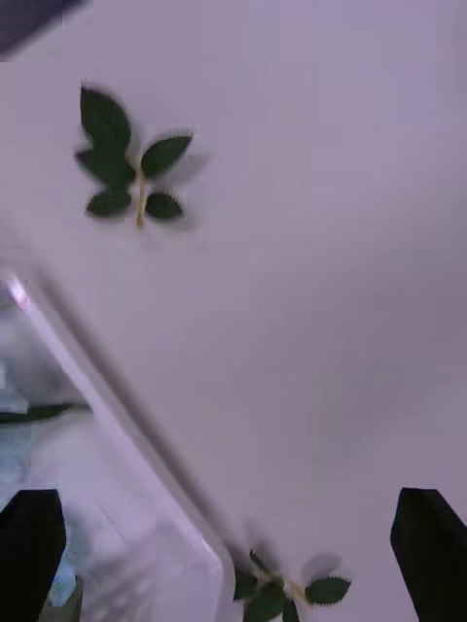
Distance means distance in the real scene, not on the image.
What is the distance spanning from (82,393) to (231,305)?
156 mm

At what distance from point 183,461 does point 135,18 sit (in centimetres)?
43.1

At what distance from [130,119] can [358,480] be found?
1.392 feet

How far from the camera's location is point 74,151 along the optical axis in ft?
1.18

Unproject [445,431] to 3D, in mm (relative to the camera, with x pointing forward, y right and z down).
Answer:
(393, 222, 125)

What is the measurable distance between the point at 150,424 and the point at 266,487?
0.13 meters

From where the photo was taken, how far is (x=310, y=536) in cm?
38.6

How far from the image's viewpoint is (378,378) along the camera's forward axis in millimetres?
386

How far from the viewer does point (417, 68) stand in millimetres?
379

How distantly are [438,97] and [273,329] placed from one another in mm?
288

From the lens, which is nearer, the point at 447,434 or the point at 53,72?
the point at 53,72

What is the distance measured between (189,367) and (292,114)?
269mm

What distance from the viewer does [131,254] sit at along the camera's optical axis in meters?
0.37

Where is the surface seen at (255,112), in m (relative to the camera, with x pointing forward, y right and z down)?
(0.370, 0.023, -0.195)

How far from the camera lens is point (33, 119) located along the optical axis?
0.36 m

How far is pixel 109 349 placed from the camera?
0.37 meters

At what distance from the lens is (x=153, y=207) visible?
356 mm

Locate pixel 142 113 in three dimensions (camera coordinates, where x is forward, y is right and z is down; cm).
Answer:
(36.3, -8.5, -19.0)

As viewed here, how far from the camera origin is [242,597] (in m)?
0.37
